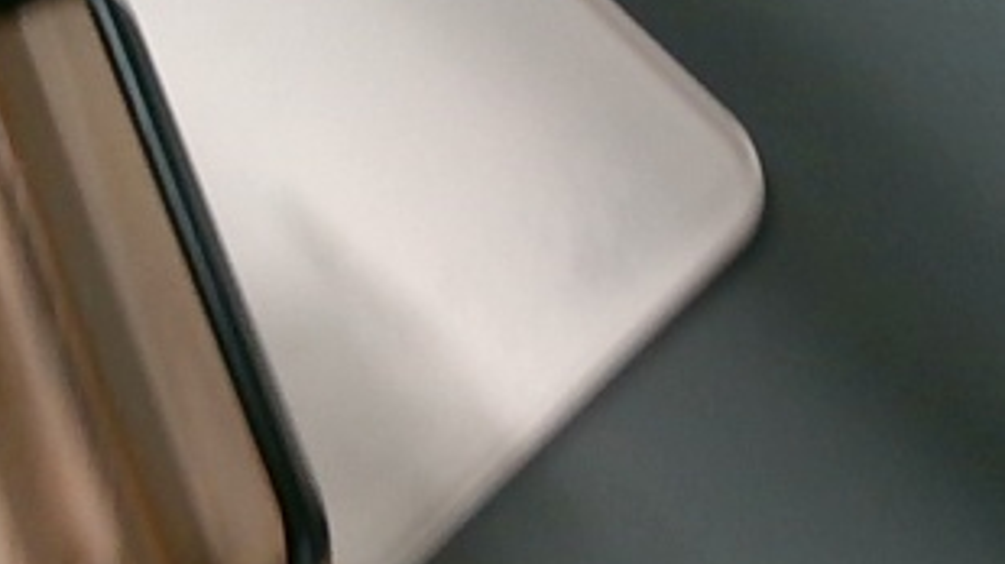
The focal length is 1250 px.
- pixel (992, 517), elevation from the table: 0.0 cm
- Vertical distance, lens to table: 54.3 cm
